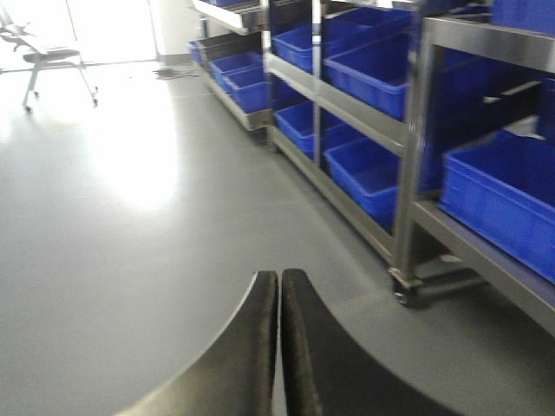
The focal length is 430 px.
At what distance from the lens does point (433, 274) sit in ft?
4.84

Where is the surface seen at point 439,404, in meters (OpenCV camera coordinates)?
(0.023, 0.030, 0.061)

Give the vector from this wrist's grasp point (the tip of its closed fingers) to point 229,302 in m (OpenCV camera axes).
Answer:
(-0.165, 0.343, 1.350)

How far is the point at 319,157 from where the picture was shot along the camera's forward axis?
6.378 feet

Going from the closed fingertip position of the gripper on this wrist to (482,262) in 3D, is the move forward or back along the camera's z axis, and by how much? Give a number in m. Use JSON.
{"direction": "forward", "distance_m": 0.899}

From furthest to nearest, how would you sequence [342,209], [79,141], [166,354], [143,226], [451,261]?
[79,141] → [143,226] → [342,209] → [451,261] → [166,354]

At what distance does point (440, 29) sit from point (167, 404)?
3.413 ft

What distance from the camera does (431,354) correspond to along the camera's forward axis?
1.25m

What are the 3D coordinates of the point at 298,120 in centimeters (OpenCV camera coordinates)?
(11.7, -40.7, 238.7)

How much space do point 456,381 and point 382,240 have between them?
19.57 inches

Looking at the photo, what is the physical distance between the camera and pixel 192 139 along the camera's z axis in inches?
112.10

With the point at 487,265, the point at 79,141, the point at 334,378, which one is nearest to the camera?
the point at 334,378

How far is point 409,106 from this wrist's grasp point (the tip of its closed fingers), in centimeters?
107.6

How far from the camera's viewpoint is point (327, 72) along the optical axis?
68.54 inches

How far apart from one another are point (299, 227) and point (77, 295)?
35.30 inches

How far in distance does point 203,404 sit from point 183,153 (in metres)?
2.65

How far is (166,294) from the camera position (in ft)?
4.99

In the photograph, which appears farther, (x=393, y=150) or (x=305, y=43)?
(x=305, y=43)

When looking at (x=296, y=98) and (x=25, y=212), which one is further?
(x=296, y=98)

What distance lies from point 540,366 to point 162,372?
3.469 feet

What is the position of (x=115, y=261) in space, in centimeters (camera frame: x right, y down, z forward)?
(-63.8, 26.6, 170.4)

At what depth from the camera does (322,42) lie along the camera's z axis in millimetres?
1703

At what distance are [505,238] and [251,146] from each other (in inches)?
74.20

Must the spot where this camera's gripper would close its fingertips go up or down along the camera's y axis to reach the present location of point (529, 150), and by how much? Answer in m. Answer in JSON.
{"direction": "up", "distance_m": 0.145}

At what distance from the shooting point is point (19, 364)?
4.169ft

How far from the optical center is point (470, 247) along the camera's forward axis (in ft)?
3.44

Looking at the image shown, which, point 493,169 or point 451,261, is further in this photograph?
point 451,261
